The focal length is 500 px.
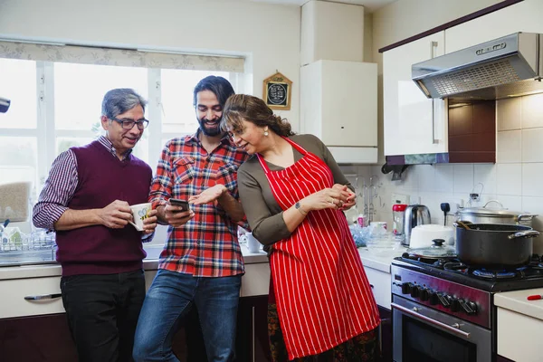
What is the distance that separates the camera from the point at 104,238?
6.43ft

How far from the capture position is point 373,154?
329cm

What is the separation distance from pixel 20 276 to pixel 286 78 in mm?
2070

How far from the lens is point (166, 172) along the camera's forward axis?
207cm

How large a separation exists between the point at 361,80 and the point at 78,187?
1969 mm

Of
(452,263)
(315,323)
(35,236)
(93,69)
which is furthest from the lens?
(93,69)

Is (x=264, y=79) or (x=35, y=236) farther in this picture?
(x=264, y=79)

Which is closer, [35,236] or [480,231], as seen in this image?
[480,231]

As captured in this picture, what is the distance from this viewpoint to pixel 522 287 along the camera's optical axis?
6.07 feet

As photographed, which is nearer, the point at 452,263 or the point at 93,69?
the point at 452,263

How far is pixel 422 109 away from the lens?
2.63 meters

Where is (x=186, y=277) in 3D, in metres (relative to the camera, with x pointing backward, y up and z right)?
(-1.96, -0.38, -0.33)

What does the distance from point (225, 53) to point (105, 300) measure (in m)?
2.02

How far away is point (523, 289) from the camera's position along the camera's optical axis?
185 cm

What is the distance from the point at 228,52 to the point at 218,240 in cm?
174

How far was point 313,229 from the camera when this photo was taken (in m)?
1.85

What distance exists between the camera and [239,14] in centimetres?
335

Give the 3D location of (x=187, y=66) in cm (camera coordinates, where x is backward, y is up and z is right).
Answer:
(-335, 77, -56)

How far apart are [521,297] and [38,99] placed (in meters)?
2.89

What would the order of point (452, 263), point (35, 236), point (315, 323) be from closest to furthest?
point (315, 323) → point (452, 263) → point (35, 236)

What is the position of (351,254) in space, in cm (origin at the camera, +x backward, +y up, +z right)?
(-190, -28, 31)

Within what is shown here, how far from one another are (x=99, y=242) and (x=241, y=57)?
1942mm

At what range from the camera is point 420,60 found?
262 centimetres
